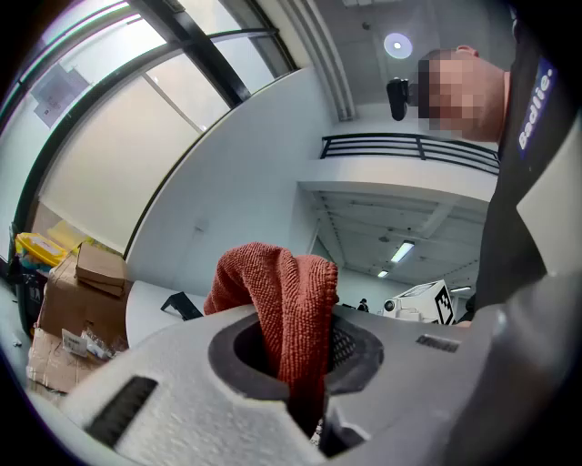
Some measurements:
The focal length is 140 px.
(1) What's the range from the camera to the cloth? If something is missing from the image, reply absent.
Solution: 7.5 centimeters
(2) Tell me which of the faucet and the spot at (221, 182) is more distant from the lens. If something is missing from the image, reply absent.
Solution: absent
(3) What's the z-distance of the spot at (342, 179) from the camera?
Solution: 150.0 centimeters
